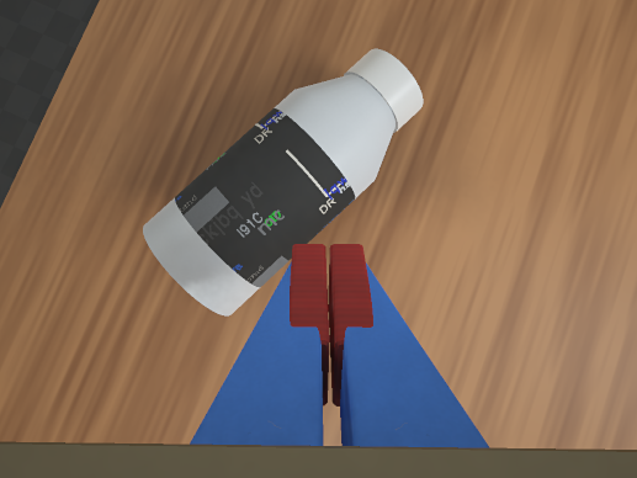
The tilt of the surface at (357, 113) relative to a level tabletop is 27 degrees.
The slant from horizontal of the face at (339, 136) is 13 degrees.
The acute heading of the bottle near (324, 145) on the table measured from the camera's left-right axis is 43 degrees.
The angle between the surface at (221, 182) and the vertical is 62 degrees.
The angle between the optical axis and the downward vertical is 1 degree.
